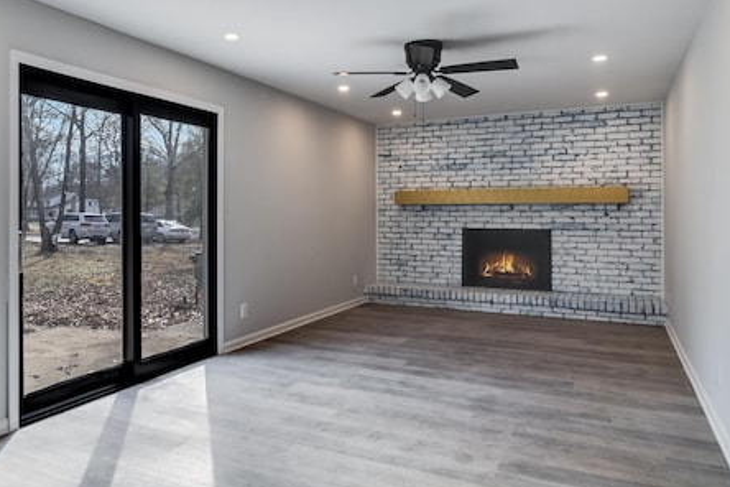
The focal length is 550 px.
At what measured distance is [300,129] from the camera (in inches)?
235

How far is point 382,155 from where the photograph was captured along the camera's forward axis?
789 centimetres

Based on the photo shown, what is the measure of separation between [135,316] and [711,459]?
3651 mm

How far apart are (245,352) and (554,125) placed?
187 inches

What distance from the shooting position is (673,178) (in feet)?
18.0

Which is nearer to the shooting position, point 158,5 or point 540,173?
point 158,5

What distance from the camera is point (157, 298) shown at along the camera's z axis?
4.25 m

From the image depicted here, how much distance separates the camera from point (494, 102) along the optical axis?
21.1ft

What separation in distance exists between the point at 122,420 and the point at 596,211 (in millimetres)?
5811

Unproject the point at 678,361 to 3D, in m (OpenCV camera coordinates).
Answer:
(2.59, 0.97, 4.82)

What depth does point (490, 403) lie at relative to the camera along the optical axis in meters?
3.72

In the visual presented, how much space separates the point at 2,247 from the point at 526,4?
136 inches

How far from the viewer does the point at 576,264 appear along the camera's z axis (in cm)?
704

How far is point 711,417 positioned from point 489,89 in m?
3.57

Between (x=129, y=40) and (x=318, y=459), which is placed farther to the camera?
(x=129, y=40)

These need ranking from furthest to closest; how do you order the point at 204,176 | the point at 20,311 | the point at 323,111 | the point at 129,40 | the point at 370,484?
the point at 323,111, the point at 204,176, the point at 129,40, the point at 20,311, the point at 370,484

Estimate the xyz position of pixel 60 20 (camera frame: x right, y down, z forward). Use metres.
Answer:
(-1.94, -1.42, 3.28)

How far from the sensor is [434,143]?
759cm

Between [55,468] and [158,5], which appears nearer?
[55,468]

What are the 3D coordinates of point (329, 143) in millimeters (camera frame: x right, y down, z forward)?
(-442, -1222, 6616)

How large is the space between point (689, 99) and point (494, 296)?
132 inches

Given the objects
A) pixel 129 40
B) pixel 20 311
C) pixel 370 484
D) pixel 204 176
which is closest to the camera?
pixel 370 484

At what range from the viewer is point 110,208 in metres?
3.82
